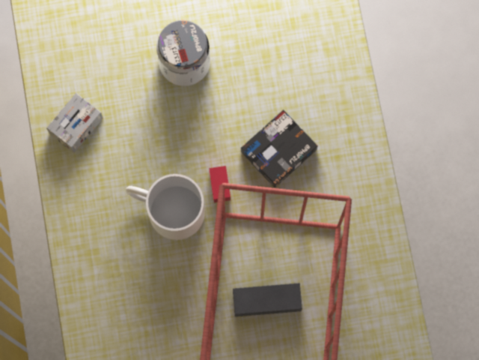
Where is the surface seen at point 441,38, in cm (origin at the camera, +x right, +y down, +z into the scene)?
(41.0, -28.6, 288.6)

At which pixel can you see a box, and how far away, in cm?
(75,122), 214.4 cm

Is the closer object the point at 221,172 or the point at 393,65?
the point at 221,172

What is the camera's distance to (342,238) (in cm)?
197.2

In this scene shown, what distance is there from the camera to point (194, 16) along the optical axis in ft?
7.278

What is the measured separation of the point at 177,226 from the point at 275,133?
0.664ft

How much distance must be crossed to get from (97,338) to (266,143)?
15.14 inches

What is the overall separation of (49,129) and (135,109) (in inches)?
5.40

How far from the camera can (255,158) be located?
2.141m

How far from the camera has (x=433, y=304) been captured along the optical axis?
2.770 metres

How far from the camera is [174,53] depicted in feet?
6.906

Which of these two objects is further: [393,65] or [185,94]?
[393,65]

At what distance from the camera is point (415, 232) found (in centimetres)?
280.1

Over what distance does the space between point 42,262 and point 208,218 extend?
0.728m

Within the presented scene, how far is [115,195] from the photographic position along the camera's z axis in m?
2.157

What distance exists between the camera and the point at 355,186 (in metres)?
2.161

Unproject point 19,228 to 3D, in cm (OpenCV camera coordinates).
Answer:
(-43.2, 9.5, 280.1)
